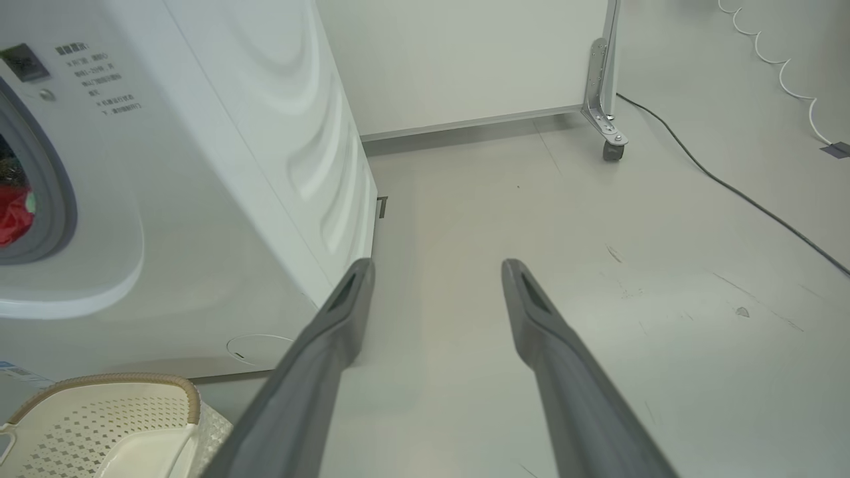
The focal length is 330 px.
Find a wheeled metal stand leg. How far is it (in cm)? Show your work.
Position in the image: (592, 110)
Opposite edges: (590, 56), (612, 161)
Span in pixels = √((612 − 590)² + (161 − 56)²) = 107 px
Physical span ≈ 24.1 cm
Distance = focal length × physical span / span in pixels = 330 × 24.1 / 107 = 74.3 cm
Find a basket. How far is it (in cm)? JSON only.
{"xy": [110, 425], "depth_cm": 41.3}
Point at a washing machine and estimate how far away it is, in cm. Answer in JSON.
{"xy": [190, 191], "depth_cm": 24.0}
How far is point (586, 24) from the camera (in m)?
0.661
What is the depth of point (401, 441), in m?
0.399
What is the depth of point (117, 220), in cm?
27.3
